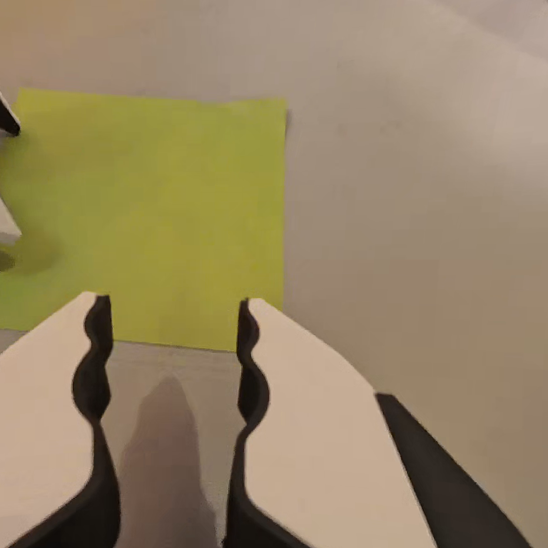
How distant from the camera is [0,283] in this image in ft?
0.64

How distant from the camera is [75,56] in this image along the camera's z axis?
11.39 inches

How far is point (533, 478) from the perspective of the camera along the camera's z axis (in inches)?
7.56

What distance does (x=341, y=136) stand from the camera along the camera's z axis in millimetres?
282

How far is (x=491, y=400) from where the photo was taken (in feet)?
0.68

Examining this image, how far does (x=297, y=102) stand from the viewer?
0.961 ft

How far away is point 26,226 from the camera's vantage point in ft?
0.71

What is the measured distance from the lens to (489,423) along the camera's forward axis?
20.2cm
